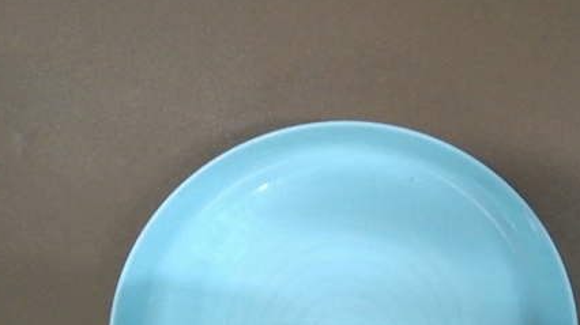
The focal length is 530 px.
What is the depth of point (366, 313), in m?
0.218
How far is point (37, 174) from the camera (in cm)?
21.3
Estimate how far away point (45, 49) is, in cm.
20.6
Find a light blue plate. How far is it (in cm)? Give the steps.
Pixel: (356, 257)
Edge pixels: (120, 281), (571, 293)
Size in the image = sqrt((571 - 120)**2 + (293 - 281)**2) = 451 px
Real size ~ 17.6 cm
Distance from the camera = focal length * real size / size in the image = 530 * 17.6 / 451 = 20.7 cm
